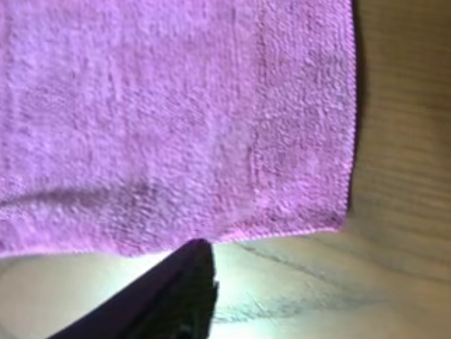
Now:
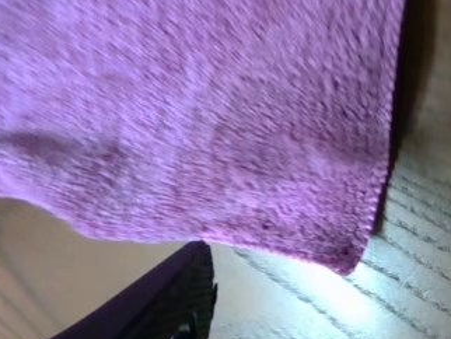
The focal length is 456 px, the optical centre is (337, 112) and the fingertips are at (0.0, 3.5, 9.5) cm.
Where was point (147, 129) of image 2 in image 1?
[175, 168]
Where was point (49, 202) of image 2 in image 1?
[92, 234]
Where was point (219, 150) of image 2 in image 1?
[252, 162]
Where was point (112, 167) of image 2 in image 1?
[147, 199]
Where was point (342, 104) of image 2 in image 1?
[330, 123]
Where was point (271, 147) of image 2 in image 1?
[287, 155]
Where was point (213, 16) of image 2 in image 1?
[228, 85]
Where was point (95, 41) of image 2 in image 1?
[125, 110]
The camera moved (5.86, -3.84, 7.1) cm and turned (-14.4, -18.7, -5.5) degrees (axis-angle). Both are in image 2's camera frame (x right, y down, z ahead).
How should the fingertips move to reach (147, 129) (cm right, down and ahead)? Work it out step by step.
Match in image 1: (175, 168)
Lens distortion: small
Without the rotation = (175, 168) rotated by (14.4, 18.7, 5.5) degrees = (331, 44)
Parallax in x = 331 - 147 = 184 px
Pixels from centre = 331 - 337 = -6 px
Depth = (focal length × move right - pixels from centre × move ahead) / parallax = (456 × 5.86 - (-6) × 7.1) / 184 = (2672.16 - (-42.6)) / 184 = 2714.76 / 184 = 14.8 cm
Right of the camera = (x - centre x) × depth / focal length = (147 - 337) × 14.8 / 456 = -6.2 cm
Down from the camera = (y - centre y) × depth / focal length = (129 - 112) × 14.8 / 456 = 0.6 cm
Offset = (right, down, depth) - fingertips = (-6.2, 0.6, 14.8) - (0.0, 3.5, 9.5) = (-6.2, -2.9, 5.3) cm
Is that point where the fingertips would close? no
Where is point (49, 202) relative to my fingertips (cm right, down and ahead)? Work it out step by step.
Match in image 1: (92, 234)
Lens distortion: small
Without the rotation = (92, 234) rotated by (14.4, 18.7, 5.5) degrees = (261, 95)
Parallax in x = 261 - 49 = 212 px
Pixels from centre = 261 - 337 = -76 px
Depth = (focal length × move right - pixels from centre × move ahead) / parallax = (456 × 5.86 - (-76) × 7.1) / 212 = (2672.16 - (-539.6)) / 212 = 3211.76 / 212 = 15.1 cm
Right of the camera = (x - centre x) × depth / focal length = (49 - 337) × 15.1 / 456 = -9.5 cm
Down from the camera = (y - centre y) × depth / focal length = (202 - 112) × 15.1 / 456 = 3.0 cm
Offset = (right, down, depth) - fingertips = (-9.5, 3.0, 15.1) - (0.0, 3.5, 9.5) = (-9.5, -0.5, 5.6) cm
Is that point where the fingertips would close? no
